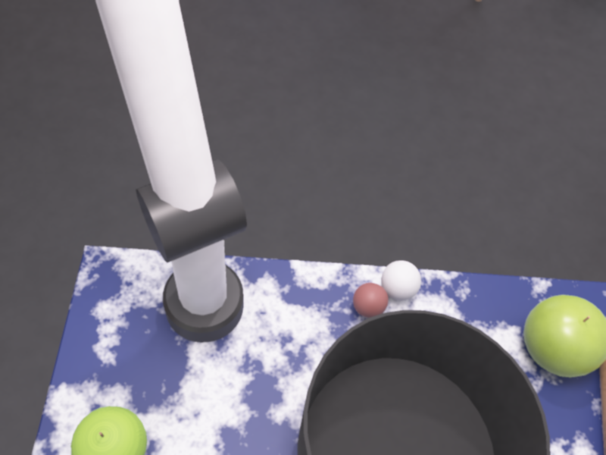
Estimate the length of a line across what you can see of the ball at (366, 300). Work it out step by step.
True size ~ 3.6 cm
Edges: (353, 300), (388, 300)
Apparent size = 388 - 353 = 35 px
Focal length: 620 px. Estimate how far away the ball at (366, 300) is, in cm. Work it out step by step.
Depth = focal length * true size / apparent size = 620 * 3.6 / 35 = 63.8 cm
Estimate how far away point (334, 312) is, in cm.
66.4
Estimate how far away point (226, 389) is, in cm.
61.2
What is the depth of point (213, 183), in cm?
46.9
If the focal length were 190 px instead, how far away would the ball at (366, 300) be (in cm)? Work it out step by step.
Depth = focal length * true size / apparent size = 190 * 3.6 / 35 = 19.5 cm
